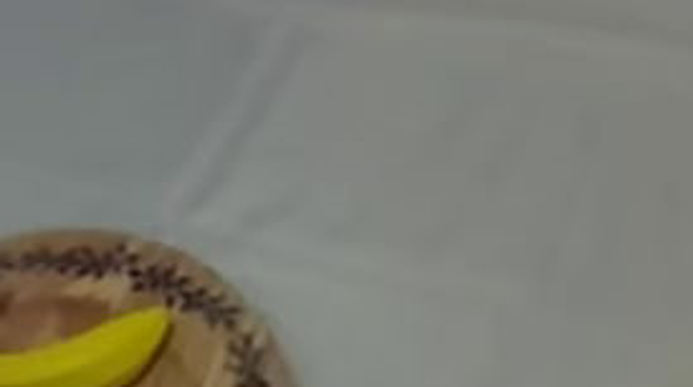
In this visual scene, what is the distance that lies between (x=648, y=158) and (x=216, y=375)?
0.284 metres

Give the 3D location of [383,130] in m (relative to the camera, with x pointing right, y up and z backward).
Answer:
(0.022, 0.039, -0.601)

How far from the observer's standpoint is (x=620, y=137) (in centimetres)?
58.4

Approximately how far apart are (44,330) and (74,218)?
8.1 centimetres

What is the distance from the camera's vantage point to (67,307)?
531 millimetres

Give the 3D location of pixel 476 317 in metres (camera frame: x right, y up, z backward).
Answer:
(0.069, -0.065, -0.514)

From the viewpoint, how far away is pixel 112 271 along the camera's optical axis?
54.1 cm

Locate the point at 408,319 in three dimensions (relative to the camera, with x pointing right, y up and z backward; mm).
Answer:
(33, -67, -517)

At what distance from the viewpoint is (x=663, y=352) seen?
0.492 m

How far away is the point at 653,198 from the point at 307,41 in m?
0.251

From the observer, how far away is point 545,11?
0.640 meters

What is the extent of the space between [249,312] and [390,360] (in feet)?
0.256

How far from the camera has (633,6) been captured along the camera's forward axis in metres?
0.613

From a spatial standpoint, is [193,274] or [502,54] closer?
[193,274]

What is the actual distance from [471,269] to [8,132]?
0.319 meters

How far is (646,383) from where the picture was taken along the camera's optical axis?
1.580 ft

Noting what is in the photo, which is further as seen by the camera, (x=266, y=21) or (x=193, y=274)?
(x=266, y=21)

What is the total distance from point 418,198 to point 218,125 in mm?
138

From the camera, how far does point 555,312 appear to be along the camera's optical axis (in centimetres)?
51.2

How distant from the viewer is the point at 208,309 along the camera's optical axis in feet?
1.699

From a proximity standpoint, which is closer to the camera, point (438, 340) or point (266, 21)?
point (438, 340)
